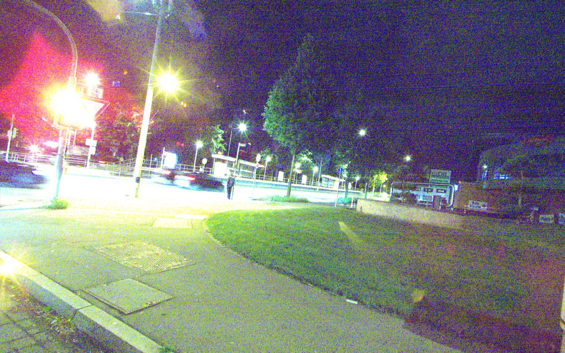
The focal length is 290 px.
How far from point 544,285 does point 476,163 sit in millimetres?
62349

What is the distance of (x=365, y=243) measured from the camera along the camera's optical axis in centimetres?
588

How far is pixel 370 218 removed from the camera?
7.37 metres

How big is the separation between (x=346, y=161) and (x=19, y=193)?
1199 inches

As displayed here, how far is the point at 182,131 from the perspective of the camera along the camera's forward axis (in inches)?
2503

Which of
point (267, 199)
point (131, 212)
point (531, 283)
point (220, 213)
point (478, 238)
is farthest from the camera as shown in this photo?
point (267, 199)

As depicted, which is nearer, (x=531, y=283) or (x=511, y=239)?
(x=531, y=283)

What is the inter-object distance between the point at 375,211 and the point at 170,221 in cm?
576

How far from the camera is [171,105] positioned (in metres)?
70.2

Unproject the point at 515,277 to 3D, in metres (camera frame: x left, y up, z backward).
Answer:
(-3.71, -1.44, -4.65)

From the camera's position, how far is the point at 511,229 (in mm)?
9186

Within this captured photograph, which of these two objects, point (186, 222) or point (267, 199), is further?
point (267, 199)

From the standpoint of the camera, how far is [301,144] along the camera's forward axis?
2348cm

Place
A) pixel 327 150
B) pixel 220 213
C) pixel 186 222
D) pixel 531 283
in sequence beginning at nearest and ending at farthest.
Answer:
pixel 531 283 → pixel 186 222 → pixel 220 213 → pixel 327 150

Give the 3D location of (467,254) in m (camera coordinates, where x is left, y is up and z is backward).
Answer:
(-3.45, -1.27, -5.44)

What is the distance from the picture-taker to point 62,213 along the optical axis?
7.79 metres

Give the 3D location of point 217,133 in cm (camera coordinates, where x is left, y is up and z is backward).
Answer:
(1275, 939, -5585)

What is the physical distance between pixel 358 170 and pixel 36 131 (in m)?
47.1

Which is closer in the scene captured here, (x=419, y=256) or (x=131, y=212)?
(x=419, y=256)

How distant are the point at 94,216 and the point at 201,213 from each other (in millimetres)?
3395

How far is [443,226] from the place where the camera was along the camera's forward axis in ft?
24.8

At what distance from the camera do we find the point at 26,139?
46064mm

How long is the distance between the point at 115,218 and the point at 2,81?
48.6 meters
